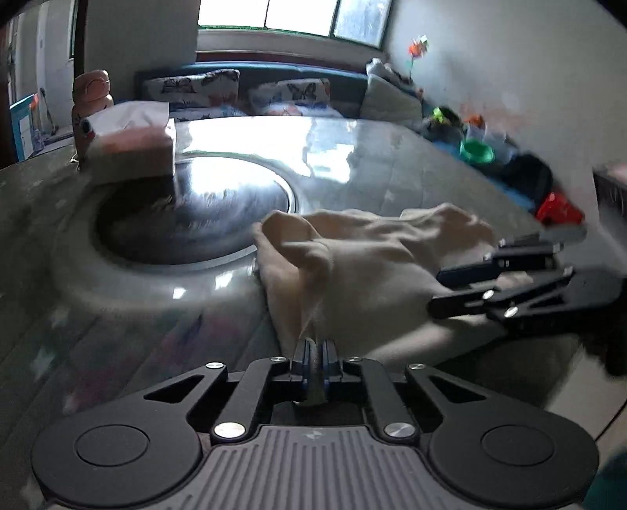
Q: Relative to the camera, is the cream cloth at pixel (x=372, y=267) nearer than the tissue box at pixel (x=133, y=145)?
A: yes
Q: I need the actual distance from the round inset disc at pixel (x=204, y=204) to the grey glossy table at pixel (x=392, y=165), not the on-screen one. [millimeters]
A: Around 317 mm.
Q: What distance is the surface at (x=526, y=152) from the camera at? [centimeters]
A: 150.1 cm, roughly.
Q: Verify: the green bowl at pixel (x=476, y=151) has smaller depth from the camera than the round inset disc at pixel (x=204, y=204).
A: no
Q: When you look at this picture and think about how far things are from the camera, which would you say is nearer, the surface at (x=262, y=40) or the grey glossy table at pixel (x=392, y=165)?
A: The grey glossy table at pixel (x=392, y=165), by the look of it.
